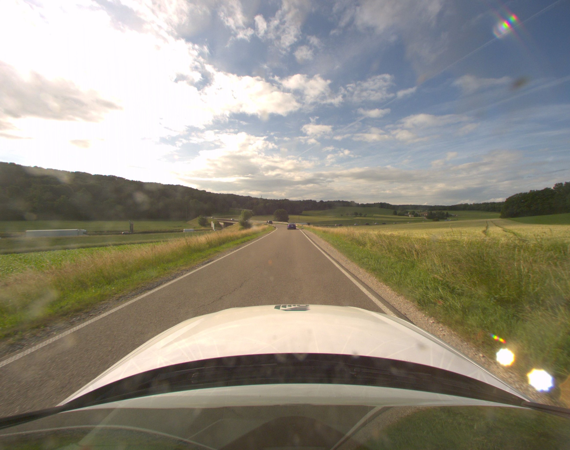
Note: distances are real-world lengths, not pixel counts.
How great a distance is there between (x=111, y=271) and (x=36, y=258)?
92.2 feet

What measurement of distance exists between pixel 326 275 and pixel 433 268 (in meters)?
3.20

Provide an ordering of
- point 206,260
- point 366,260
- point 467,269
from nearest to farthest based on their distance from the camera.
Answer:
point 467,269
point 366,260
point 206,260

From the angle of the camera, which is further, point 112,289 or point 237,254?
point 237,254

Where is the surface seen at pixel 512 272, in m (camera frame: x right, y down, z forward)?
(4.02, 0.86, 3.84)

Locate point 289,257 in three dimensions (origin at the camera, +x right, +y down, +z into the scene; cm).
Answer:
(2, 152, 983)

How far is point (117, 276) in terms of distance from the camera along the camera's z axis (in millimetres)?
6484

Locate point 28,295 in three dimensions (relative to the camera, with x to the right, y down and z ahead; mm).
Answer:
(-6209, 1681, 5073)

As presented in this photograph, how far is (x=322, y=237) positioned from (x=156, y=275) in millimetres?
17117

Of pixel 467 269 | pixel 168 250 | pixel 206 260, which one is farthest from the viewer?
pixel 168 250

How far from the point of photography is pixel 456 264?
16.9 ft

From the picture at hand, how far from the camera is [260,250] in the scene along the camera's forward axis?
12.4 metres

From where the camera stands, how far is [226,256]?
10.4 meters

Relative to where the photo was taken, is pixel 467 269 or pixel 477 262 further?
pixel 477 262

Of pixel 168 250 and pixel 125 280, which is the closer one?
pixel 125 280

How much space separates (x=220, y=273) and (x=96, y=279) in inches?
132

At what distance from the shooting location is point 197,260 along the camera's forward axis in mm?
9397

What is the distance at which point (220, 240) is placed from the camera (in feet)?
55.7

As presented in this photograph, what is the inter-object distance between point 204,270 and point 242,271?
143 centimetres

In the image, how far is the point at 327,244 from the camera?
16145 millimetres

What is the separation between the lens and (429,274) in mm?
5788

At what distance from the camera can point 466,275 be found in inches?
177

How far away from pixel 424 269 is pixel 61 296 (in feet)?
30.9
